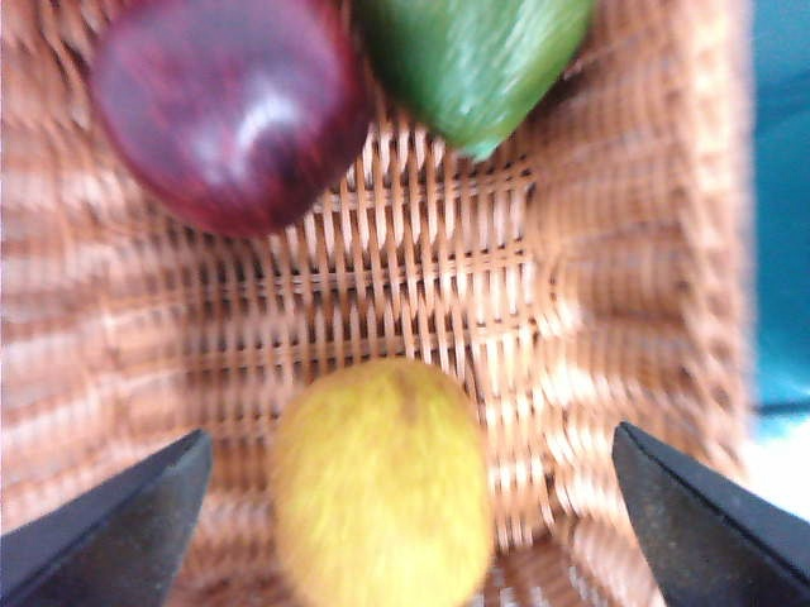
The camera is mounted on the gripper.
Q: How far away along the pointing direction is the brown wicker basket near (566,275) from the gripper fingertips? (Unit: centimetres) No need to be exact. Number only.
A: 5
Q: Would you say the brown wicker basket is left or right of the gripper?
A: right
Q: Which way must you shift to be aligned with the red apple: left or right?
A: left
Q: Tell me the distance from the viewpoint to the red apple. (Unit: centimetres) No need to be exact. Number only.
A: 12
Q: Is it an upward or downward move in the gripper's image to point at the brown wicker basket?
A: up
